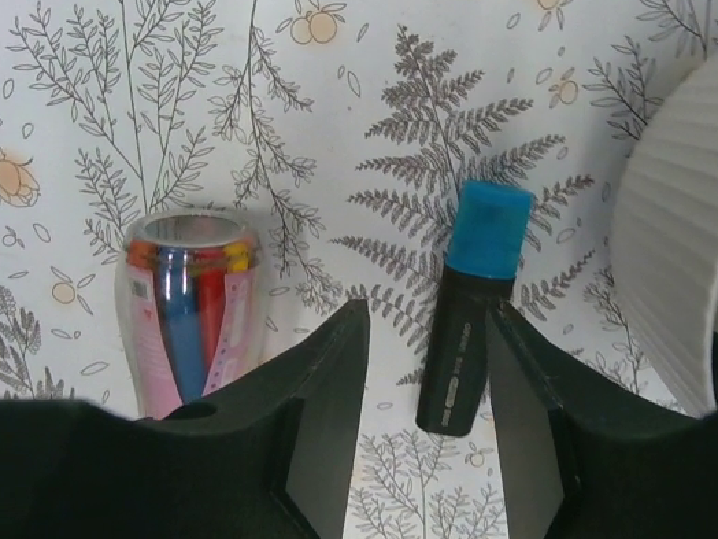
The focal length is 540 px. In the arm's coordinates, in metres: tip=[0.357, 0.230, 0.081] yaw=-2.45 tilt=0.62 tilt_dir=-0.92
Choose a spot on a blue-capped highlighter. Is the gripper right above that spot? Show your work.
Blue-capped highlighter: at (481, 262)
Spot straight below the gripper: (424, 248)
Offset right in the image ≈ 0.021 m
Offset up in the image ≈ 0.000 m
Image right, in the arm's axes = (cos(yaw), sin(yaw)) = (cos(-2.45), sin(-2.45)) = (-0.770, -0.638)
Image up, in the arm's axes = (-sin(yaw), cos(yaw)) = (0.638, -0.770)
Move = offset right * image right + offset up * image up = 0.021 * (-0.770, -0.638) + 0.000 * (0.638, -0.770) = (-0.016, -0.013) m
New position = tip + move = (0.357, 0.230) + (-0.016, -0.013) = (0.341, 0.217) m
Length of the move = sqrt((-0.016)^2 + (-0.013)^2) = 0.021 m
Lined up (within 0.02 m)? 0.021 >= 0.02, so no
